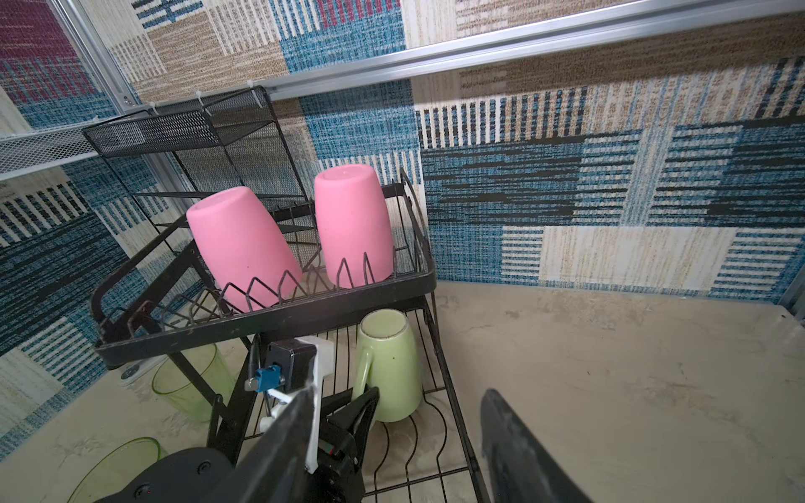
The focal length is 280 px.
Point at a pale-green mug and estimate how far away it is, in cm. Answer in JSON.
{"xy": [387, 369], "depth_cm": 32.1}
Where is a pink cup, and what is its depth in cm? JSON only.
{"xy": [241, 243], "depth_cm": 26.2}
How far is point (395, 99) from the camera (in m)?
0.468
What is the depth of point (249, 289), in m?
0.273
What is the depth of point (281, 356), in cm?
22.1
